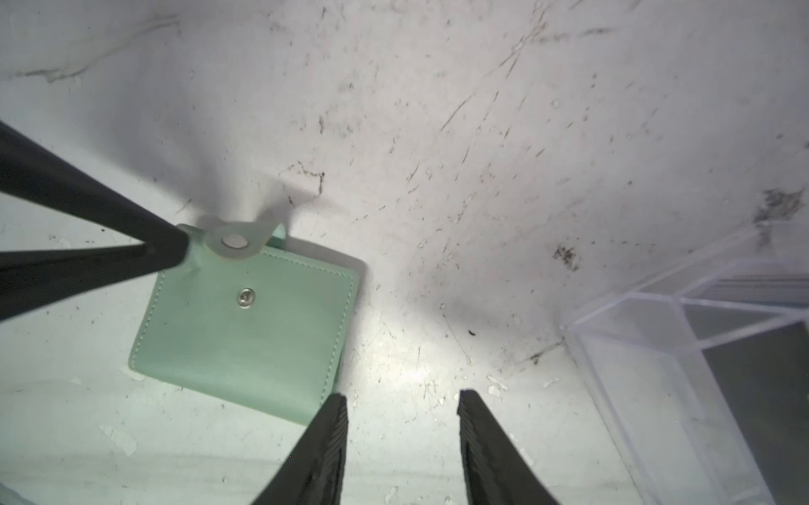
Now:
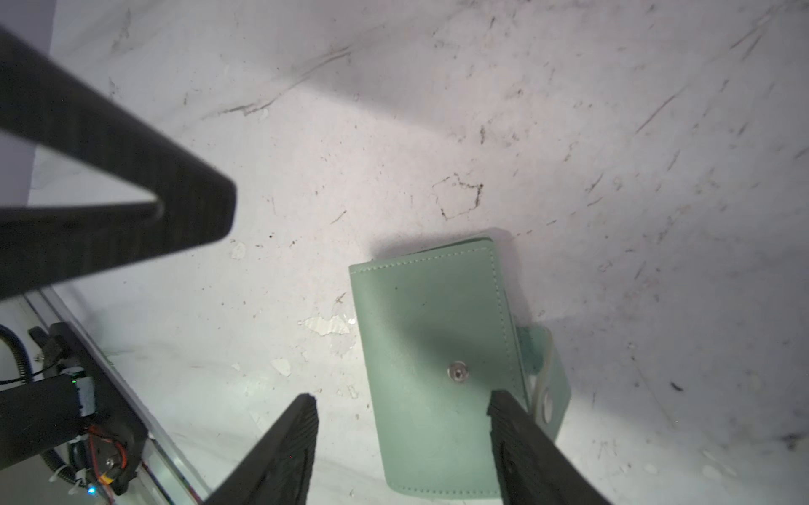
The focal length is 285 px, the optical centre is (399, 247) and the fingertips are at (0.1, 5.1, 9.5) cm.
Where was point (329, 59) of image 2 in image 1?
[154, 27]
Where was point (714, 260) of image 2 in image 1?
[492, 234]
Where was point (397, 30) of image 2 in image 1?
[230, 6]
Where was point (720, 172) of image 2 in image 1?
[494, 166]
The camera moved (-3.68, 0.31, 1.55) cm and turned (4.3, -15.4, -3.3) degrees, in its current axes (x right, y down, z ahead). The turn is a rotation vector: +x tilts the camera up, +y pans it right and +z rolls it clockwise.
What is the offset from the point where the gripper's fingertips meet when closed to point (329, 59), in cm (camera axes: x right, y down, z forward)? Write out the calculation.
In image 1: (154, 27)
Lens distortion: small
Without the rotation = (154, 27) rotated by (-4.3, 15.4, 3.3) degrees = (281, 80)
Shift in x = 281 − 329 = -48 px
Pixels from centre = 281 − 399 = -118 px
Depth = (focal length × move right − pixels from centre × move ahead) / shift = (285 × (-3.68) − (-118) × 1.55) / (-48) = (-1048.8 − (-182.9)) / (-48) = -865.9 / (-48) = 18.0 cm
Right of the camera ≈ -4.4 cm
Down from the camera ≈ -11.0 cm
From the fingertips = (right, down, depth) − fingertips = (-4.4, -11.0, 18.0) − (0.1, 5.1, 9.5) = (-4.5, -16.1, 8.5) cm
If I closed now, would that point be between the fingertips? no
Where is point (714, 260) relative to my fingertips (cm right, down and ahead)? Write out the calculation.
In image 1: (492, 234)
Lens distortion: small
Without the rotation = (492, 234) rotated by (-4.3, 15.4, 3.3) degrees = (587, 264)
Shift in x = 587 − 714 = -127 px
Pixels from centre = 587 − 399 = 188 px
Depth = (focal length × move right − pixels from centre × move ahead) / shift = (285 × (-3.68) − 188 × 1.55) / (-127) = (-1048.8 − 291.4) / (-127) = -1340.2 / (-127) = 10.6 cm
Right of the camera = (x − centre x) × depth / focal length = (714 − 399) × 10.6 / 285 = 11.7 cm
Down from the camera = (y − centre y) × depth / focal length = (260 − 247) × 10.6 / 285 = 0.5 cm
From the fingertips = (right, down, depth) − fingertips = (11.7, 0.5, 10.6) − (0.1, 5.1, 9.5) = (11.6, -4.6, 1.1) cm
If I closed now, would that point be between the fingertips? no
